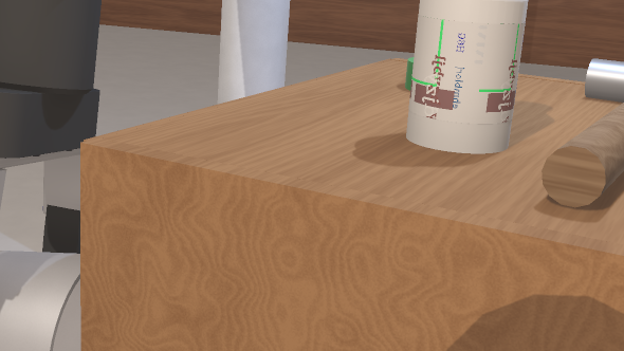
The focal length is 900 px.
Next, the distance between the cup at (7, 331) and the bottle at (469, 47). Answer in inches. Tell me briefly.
Around 10.4 inches.
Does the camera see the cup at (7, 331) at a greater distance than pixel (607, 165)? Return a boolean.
True
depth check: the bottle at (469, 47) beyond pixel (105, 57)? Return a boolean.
False
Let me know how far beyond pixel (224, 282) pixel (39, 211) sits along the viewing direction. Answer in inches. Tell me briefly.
My estimate is 36.2 inches.
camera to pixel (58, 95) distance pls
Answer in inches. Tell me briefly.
Close to 17.8 inches.
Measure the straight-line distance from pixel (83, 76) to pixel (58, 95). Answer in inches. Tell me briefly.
I'd say 0.6 inches.
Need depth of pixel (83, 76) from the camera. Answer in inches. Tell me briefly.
I'd say 17.8 inches.
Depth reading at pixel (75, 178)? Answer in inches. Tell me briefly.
Around 20.1 inches.
